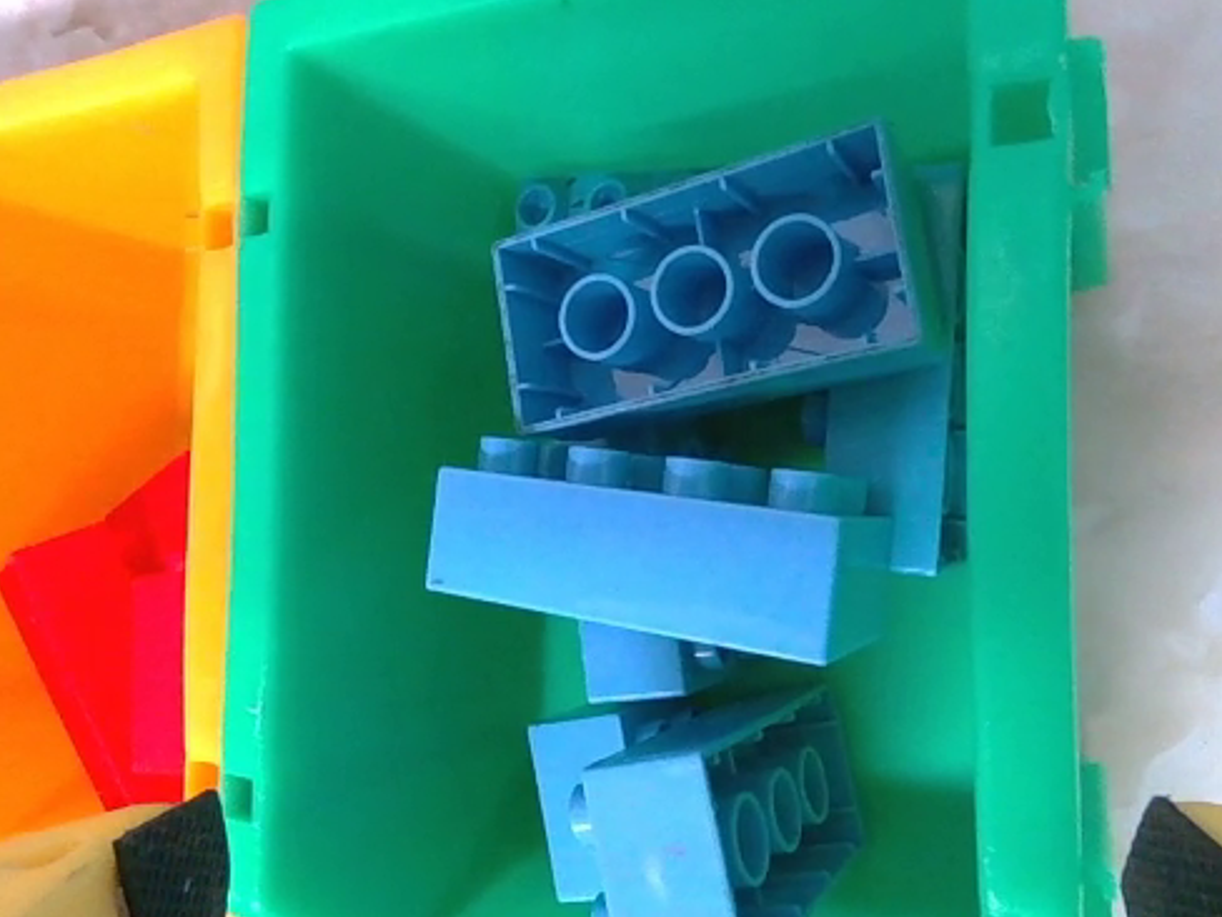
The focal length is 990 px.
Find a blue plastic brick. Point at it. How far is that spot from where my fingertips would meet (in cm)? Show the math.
Where the fingertips would meet: at (673, 854), depth: about 9.3 cm
Blue plastic brick: at (770, 276), depth: about 14.0 cm
Ahead = object depth - fingertip depth = 14.0 - 9.3 = 4.7 cm
Right of the fingertips: about 1.4 cm
Down from the fingertips: about -6.4 cm
Straight-line distance = sqrt(ahead^2 + right^2 + down^2) = sqrt(4.7^2 + 1.4^2 + (-6.4)^2) = 8.1 cm
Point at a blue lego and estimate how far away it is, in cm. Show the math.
Pixel: (752, 559)
Edge pixels: (651, 632), (672, 456)
Span in pixels = sqrt((672 - 651)^2 + (632 - 456)^2) = 177 px
Actual span: about 2.4 cm
Distance from the camera = focal length * actual span / span in pixels = 990 * 2.4 / 177 = 13.4 cm
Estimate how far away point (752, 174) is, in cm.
14.0
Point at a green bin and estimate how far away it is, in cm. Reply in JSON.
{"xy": [729, 21], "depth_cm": 13.8}
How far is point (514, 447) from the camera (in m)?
0.149
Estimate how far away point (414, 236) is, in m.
0.175
